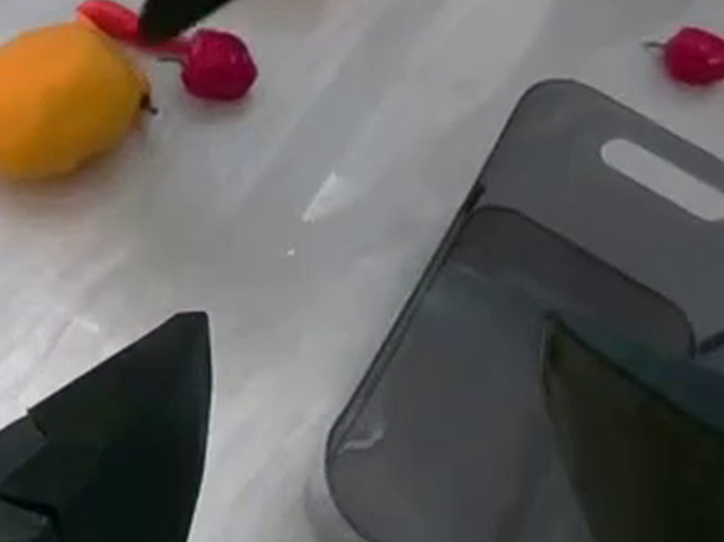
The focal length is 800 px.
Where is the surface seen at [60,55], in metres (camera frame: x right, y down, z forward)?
(-0.119, -0.085, 0.301)

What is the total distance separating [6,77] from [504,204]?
0.22 meters

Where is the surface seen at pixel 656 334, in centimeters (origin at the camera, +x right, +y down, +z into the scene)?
(13.1, 2.8, 36.9)

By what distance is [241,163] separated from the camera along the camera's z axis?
0.36 metres

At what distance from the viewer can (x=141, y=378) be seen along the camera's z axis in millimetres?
83

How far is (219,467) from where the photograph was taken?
303mm

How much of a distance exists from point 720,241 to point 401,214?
0.13 metres

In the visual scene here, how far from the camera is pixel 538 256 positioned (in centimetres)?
37.2

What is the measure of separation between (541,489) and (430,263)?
9.9 centimetres

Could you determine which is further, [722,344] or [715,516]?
[722,344]

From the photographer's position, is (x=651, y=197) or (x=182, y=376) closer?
(x=182, y=376)

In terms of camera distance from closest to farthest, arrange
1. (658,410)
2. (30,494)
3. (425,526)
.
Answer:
(30,494) → (658,410) → (425,526)

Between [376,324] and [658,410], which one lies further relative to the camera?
[376,324]

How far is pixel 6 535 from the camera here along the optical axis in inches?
2.06

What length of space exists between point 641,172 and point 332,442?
16.6cm

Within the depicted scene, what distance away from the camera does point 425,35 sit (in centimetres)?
41.7

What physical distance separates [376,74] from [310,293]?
0.413 feet

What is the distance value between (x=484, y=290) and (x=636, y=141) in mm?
89

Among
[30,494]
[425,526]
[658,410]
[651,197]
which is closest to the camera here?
[30,494]

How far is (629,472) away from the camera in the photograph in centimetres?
8.7

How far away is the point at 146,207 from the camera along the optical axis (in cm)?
33.9

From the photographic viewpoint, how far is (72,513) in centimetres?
6.1

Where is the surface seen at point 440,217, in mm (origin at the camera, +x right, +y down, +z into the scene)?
(36, -25, 371)
